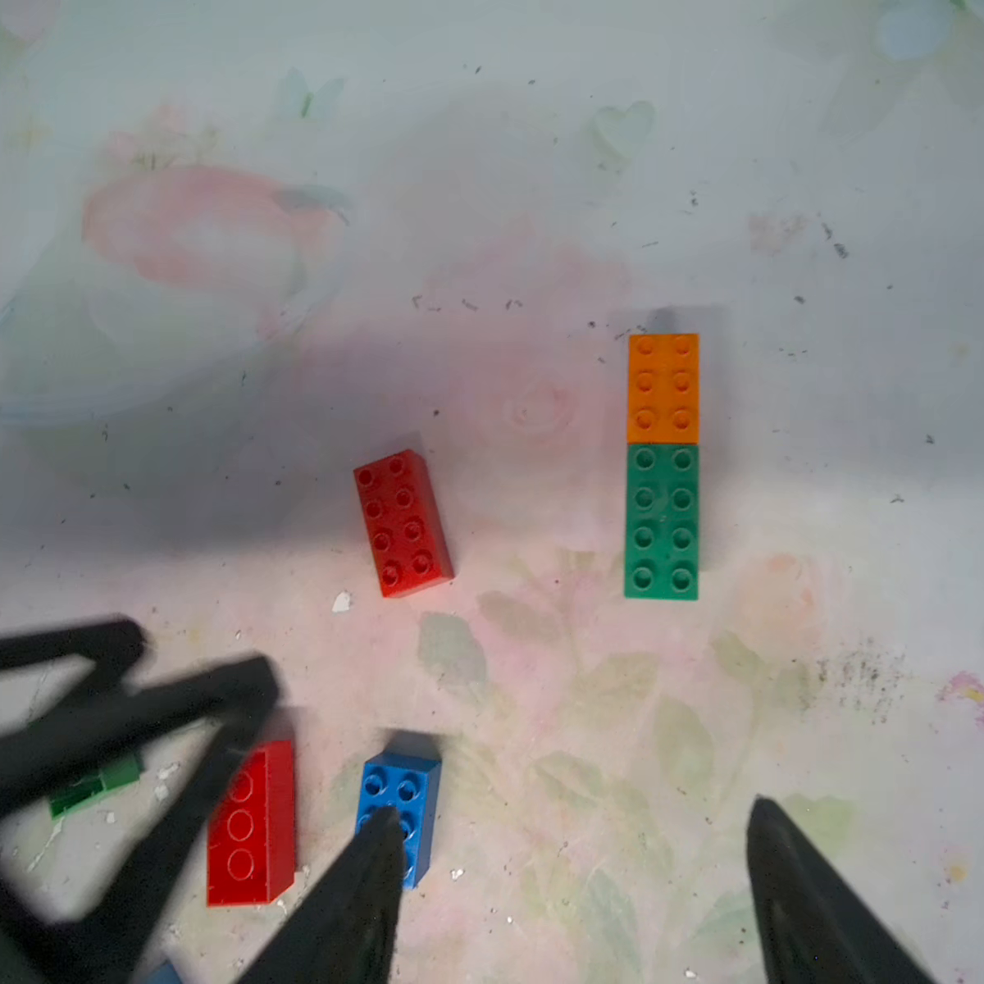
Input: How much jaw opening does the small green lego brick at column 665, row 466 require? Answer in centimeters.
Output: 3.1 centimeters wide.
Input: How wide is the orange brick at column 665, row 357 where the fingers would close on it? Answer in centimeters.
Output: Something like 3.1 centimeters.
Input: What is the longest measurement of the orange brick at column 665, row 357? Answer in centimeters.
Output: Roughly 4.8 centimeters.
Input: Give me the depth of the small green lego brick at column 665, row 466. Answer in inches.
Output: It's 9.8 inches away.
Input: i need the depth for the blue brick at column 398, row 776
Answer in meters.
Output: About 0.261 meters.
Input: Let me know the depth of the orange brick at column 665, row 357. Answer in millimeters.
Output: Roughly 255 millimeters.
